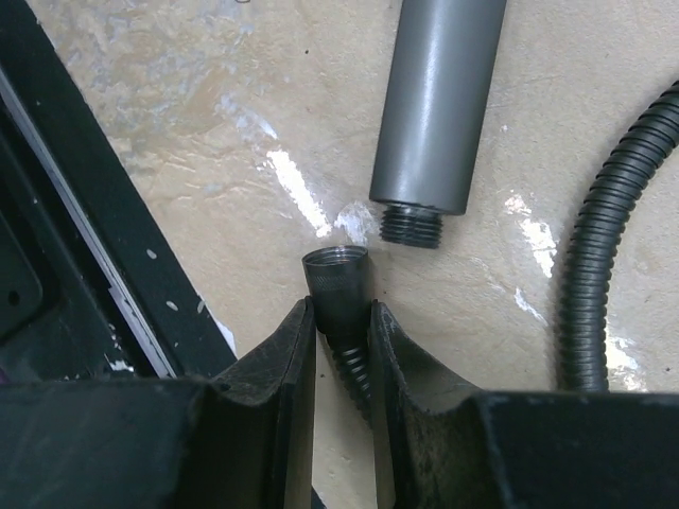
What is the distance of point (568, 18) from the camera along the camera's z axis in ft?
0.436

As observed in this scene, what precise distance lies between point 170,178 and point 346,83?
80mm

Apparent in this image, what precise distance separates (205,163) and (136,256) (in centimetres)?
6.3

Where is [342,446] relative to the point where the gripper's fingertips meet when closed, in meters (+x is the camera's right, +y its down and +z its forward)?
(-0.001, 0.053, 0.009)

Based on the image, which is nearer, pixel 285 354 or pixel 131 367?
pixel 285 354

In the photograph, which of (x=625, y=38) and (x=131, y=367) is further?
(x=131, y=367)

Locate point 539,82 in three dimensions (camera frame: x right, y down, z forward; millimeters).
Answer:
(63, -59, 136)

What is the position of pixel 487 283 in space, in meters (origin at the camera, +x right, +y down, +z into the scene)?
(0.048, 0.008, 0.144)

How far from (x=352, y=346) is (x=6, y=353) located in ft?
0.525

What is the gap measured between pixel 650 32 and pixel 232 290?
166 mm

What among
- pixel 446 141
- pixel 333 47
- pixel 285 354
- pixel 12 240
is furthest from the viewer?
pixel 12 240

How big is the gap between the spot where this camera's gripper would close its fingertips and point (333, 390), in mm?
32

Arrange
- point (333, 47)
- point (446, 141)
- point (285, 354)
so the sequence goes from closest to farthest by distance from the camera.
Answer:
1. point (285, 354)
2. point (446, 141)
3. point (333, 47)

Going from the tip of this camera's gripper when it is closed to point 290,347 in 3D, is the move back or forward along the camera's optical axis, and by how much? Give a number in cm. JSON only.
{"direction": "back", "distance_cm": 5.0}

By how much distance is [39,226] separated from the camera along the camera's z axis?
0.179 meters

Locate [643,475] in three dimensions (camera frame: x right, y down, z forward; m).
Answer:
(0.021, 0.015, 0.029)

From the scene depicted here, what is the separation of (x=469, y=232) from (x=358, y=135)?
53 mm

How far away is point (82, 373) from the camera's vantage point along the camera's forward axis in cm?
17.8

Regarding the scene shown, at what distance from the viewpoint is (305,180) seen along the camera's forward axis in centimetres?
15.6

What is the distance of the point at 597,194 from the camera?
0.414 feet

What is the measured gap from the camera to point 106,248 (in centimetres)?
19.4

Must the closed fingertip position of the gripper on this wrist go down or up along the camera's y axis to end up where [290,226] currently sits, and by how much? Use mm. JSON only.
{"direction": "up", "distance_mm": 31}

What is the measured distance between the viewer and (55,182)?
18.7 cm

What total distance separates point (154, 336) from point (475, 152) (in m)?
0.158

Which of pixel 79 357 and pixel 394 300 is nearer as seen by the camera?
pixel 394 300

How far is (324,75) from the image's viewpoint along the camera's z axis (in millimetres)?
151

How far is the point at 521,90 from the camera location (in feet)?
0.450
